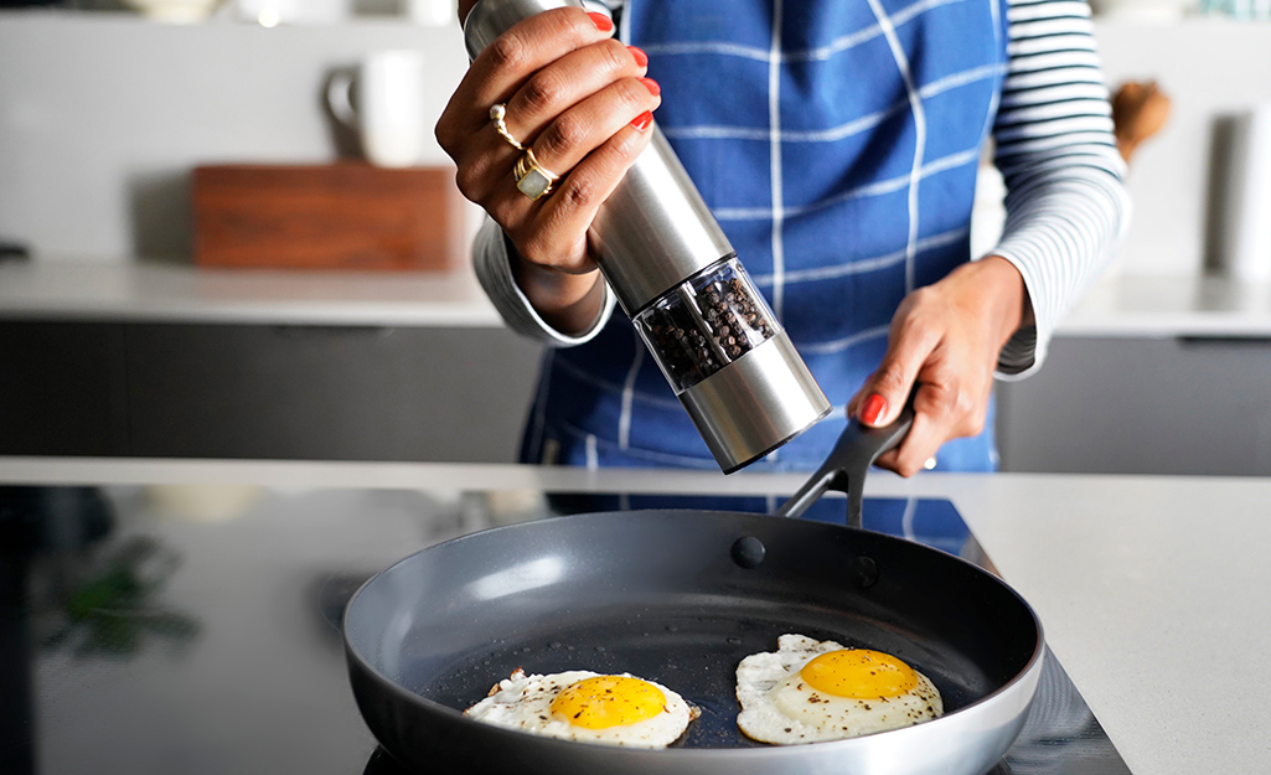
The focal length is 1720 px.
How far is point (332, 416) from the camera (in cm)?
153.5
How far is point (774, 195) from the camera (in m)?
0.950
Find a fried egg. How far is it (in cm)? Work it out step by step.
Position in the image: (587, 708)
Edge pixels: (469, 708), (696, 716)
Apparent size = sqrt((696 - 469)^2 + (716 - 708)^2) = 227 px
True size: about 8.5 cm
Depth = focal length * true size / apparent size = 1720 * 8.5 / 227 = 64.4 cm
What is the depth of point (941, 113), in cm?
94.5
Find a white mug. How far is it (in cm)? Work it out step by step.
Position in the image: (386, 107)
Edge pixels: (371, 53), (401, 165)
Apparent size = sqrt((401 - 371)^2 + (165 - 53)^2) = 116 px
True size: about 11.2 cm
Depth = focal length * true size / apparent size = 1720 * 11.2 / 116 = 166.1 cm
